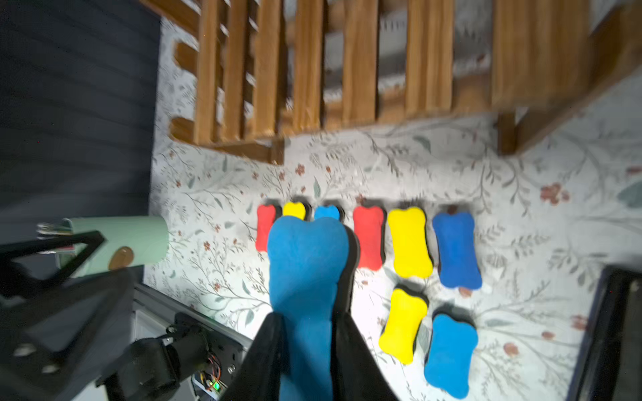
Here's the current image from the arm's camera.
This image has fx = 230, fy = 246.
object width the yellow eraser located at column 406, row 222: 0.034 meters
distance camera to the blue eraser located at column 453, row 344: 0.225 meters
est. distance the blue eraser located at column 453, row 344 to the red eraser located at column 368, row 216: 0.145 meters
